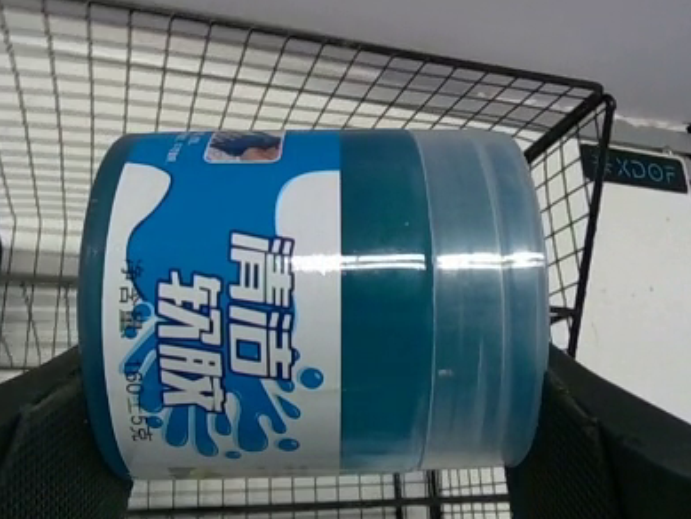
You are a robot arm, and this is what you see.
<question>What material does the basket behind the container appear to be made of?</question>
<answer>Metal wire</answer>
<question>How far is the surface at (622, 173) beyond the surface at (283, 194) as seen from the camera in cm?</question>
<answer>~49.9 cm</answer>
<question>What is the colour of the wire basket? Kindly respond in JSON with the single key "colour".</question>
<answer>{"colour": "black"}</answer>
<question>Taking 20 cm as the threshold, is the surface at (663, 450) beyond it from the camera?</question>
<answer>no</answer>
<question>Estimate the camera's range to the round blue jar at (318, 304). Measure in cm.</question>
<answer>~9.6 cm</answer>
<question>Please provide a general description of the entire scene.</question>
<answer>A cylindrical container with a printed label lies on its side in the foreground, between dark textured gripper fingers at the lower left and right edges. Behind it is a wire mesh basket, and pale surfaces are visible in the background.</answer>
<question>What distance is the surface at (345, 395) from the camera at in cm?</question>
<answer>~9.9 cm</answer>
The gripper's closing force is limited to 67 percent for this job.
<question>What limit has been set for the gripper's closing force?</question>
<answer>67 percent</answer>
